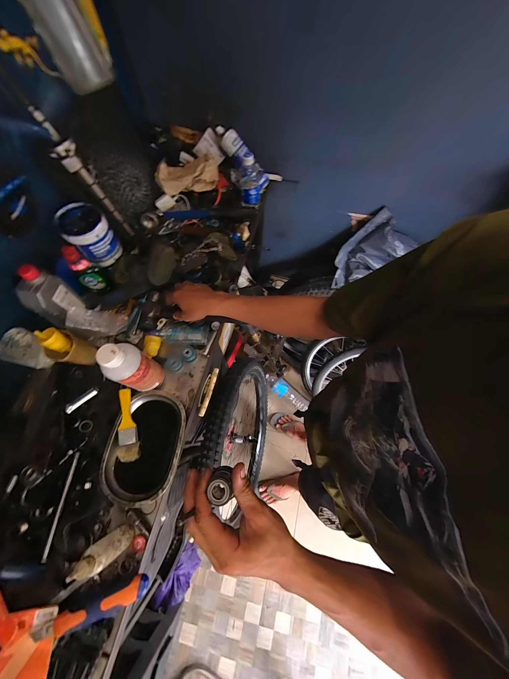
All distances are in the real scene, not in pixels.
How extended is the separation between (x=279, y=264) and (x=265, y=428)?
92.9 centimetres

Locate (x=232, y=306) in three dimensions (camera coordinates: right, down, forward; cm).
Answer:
(-4.6, -6.9, 47.9)

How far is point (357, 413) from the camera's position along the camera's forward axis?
1.203 ft

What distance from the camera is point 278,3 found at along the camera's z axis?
30.1 centimetres

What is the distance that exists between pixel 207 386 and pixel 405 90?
0.837 meters

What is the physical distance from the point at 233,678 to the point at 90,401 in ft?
4.507

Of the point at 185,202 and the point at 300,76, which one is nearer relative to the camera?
the point at 300,76

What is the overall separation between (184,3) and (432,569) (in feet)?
3.158

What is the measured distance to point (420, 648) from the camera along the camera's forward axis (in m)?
0.248

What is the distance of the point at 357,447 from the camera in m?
0.347

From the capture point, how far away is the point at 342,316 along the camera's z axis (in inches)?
13.83

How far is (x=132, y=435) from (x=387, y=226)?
3.491 feet

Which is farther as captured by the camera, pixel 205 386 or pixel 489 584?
pixel 205 386

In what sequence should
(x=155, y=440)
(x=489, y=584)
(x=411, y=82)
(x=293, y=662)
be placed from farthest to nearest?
(x=293, y=662)
(x=155, y=440)
(x=411, y=82)
(x=489, y=584)

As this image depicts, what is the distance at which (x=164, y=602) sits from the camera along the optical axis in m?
0.987

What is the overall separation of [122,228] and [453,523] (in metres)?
0.824

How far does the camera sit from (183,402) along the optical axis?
554 millimetres

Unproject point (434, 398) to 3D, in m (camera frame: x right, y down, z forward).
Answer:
(0.162, 0.052, 0.207)

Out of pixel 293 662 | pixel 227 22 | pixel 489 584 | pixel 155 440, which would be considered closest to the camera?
pixel 489 584

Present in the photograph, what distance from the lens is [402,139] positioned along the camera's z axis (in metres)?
0.645

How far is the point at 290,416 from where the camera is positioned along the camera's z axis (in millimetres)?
1347

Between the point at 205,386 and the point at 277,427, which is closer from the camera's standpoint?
the point at 205,386

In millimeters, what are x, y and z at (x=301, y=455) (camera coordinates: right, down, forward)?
(262, 647, 1289)
